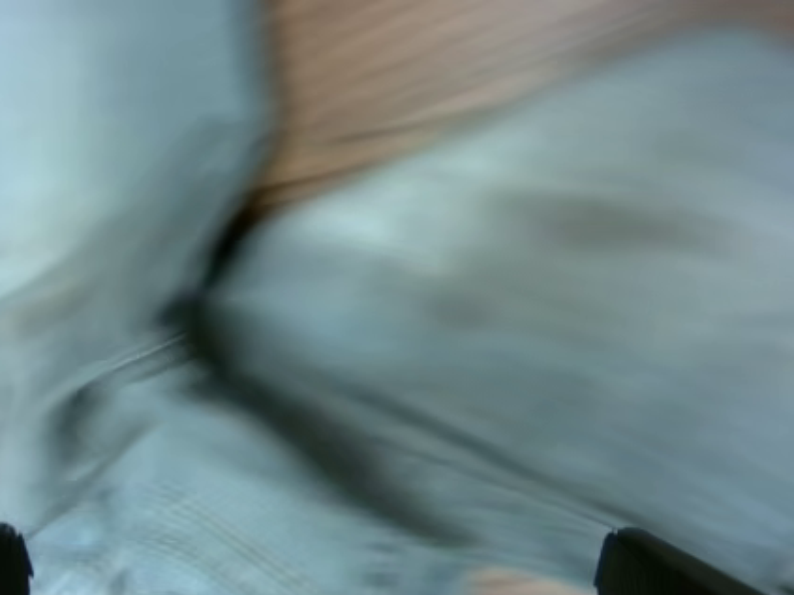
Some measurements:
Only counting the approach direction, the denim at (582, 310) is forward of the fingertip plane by 14.4 centimetres.
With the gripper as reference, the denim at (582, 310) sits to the right.
